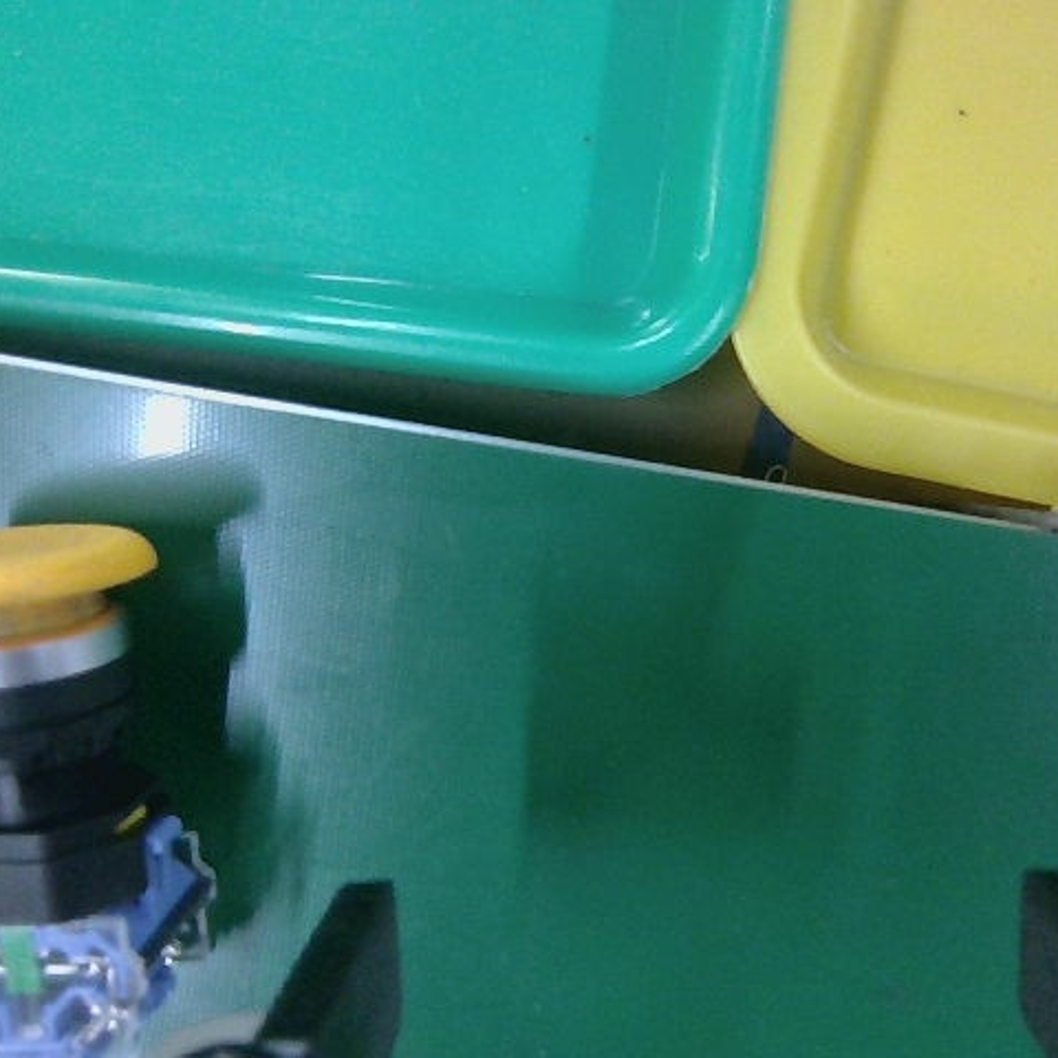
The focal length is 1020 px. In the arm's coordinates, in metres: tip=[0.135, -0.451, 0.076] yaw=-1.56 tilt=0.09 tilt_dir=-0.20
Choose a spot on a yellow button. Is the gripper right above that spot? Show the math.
Yellow button: pixel (27, 563)
Going straight down, the gripper lands at: (696, 875)
Gap right in the picture ≈ -0.095 m
Gap up in the picture ≈ 0.056 m
Picture right, in the arm's axes = (cos(yaw), sin(yaw)) = (cos(-1.56), sin(-1.56)) = (0.011, -1.000)
Picture up, in the arm's axes = (-sin(yaw), cos(yaw)) = (1.000, 0.011)
Move = gap right × picture right + gap up × picture up = -0.095 × (0.011, -1.000) + 0.056 × (1.000, 0.011) = (0.055, 0.096) m
New position = tip + move = (0.135, -0.451) + (0.055, 0.096) = (0.190, -0.355) m
Length of the move = √(0.055² + 0.096²) = 0.111 m
Lined up (within 0.02 m)? 0.111 ≥ 0.02, so no
